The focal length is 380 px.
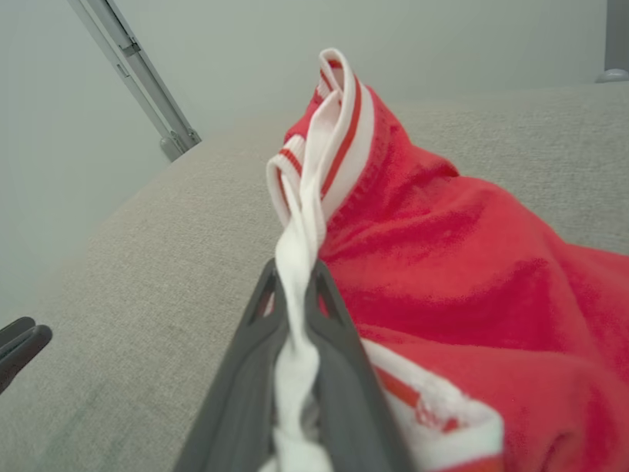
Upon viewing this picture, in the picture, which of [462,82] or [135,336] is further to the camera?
[462,82]

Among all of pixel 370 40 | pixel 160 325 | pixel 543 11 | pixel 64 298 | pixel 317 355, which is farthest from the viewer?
pixel 370 40

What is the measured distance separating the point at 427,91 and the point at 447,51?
0.229 feet

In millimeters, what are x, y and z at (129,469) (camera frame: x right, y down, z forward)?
(-102, 129, 199)

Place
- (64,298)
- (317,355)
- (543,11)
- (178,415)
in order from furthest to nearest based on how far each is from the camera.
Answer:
(543,11), (64,298), (178,415), (317,355)

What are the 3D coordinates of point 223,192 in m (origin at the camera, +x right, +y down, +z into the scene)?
(-0.098, -0.047, 0.400)

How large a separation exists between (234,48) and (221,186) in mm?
549

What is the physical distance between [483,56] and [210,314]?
0.56 m

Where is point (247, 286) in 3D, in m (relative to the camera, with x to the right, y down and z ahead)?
(-0.048, 0.036, 0.266)

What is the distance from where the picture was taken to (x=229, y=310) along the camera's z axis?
0.26 meters

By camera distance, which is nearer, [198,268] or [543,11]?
[198,268]

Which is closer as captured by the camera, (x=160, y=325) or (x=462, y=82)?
(x=160, y=325)

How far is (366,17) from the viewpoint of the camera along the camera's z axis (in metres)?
0.64

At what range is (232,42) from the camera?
0.81 m

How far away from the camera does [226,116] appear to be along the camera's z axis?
3.217 feet

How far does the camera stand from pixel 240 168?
0.43 metres

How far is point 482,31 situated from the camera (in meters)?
0.56

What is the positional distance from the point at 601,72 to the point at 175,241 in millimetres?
583

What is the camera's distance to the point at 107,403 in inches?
9.43

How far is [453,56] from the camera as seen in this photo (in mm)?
607

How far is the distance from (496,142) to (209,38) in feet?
2.48

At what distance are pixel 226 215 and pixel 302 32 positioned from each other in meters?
0.51

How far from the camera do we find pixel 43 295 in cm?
39.0
